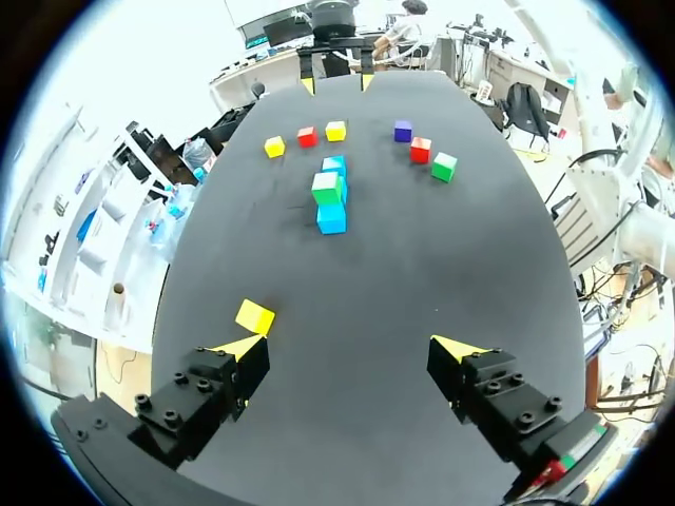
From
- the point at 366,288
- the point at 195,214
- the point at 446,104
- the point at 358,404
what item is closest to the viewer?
the point at 358,404

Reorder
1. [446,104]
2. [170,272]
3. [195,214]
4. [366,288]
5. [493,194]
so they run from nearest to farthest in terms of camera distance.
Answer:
1. [366,288]
2. [493,194]
3. [170,272]
4. [195,214]
5. [446,104]

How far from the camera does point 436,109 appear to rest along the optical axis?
0.41 m

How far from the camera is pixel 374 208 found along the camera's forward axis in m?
0.30

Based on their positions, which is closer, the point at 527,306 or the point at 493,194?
the point at 527,306

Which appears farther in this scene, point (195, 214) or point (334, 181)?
point (195, 214)

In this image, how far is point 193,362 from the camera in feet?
0.20

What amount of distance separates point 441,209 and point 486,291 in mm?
126

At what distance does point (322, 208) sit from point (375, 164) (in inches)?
5.38

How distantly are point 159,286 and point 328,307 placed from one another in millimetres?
1503

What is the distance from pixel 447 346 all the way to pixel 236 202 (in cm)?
39.6

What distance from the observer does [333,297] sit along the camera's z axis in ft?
0.83

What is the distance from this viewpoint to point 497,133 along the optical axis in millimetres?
345

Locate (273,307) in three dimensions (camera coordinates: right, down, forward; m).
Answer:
(-0.091, 0.061, 0.259)

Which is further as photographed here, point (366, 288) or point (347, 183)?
point (347, 183)

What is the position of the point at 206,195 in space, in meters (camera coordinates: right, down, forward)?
(-0.307, -0.135, 0.399)

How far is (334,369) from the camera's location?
21.5 cm

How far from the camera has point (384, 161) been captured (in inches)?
13.38

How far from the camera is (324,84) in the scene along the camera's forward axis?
1.892 ft

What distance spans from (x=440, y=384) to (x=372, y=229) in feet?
0.72

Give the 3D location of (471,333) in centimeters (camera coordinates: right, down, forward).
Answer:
(13.6, 8.3, 20.5)

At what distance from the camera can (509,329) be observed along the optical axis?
0.20 metres

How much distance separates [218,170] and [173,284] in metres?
0.29
